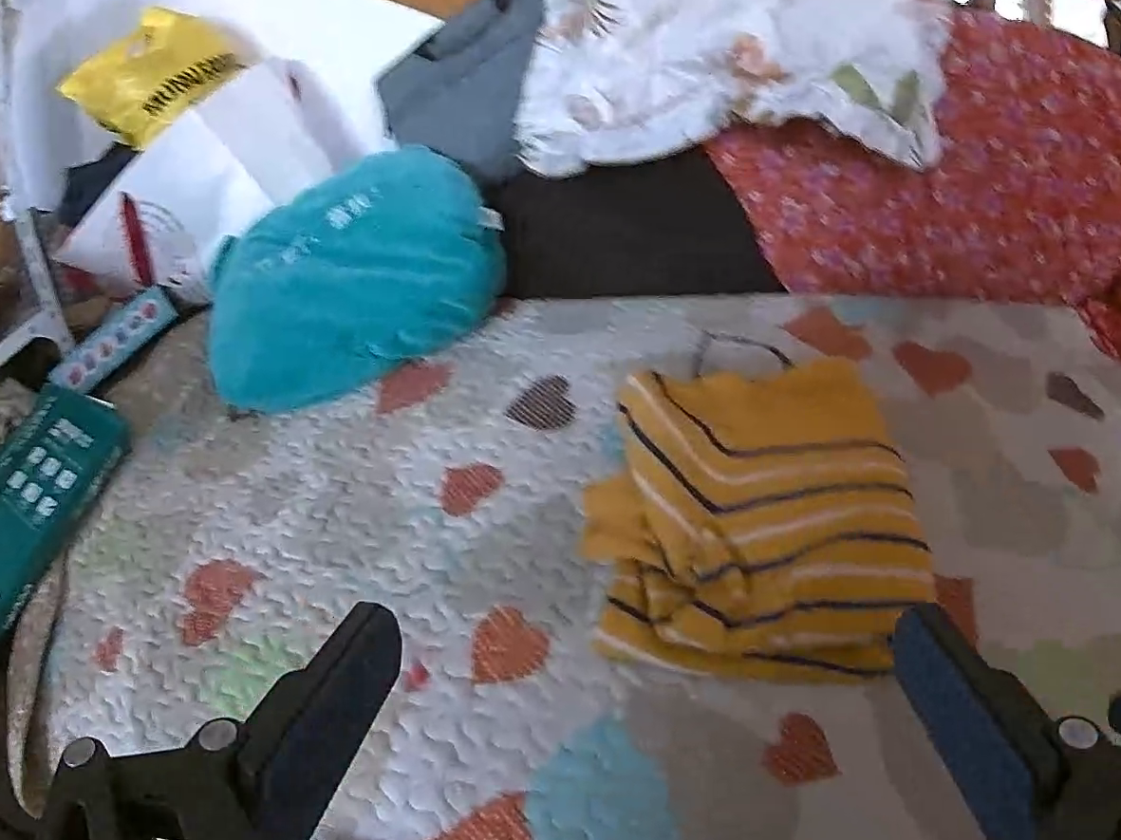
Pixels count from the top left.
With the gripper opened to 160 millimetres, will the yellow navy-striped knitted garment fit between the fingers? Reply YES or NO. NO
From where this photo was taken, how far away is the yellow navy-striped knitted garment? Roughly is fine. 339 millimetres
